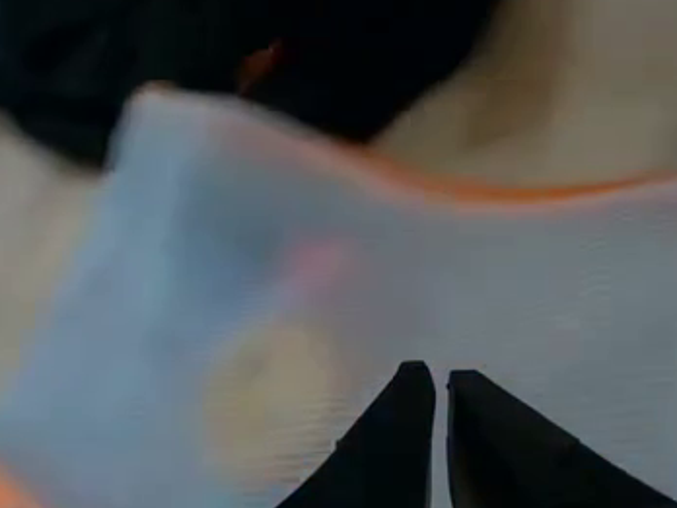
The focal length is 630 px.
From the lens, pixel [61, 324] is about 36.3 centimetres away.
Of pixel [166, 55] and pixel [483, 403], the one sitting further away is pixel [166, 55].
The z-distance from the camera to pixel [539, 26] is 32.6 centimetres.
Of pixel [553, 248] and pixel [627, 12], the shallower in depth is pixel [553, 248].
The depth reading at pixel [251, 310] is 30.9 centimetres.
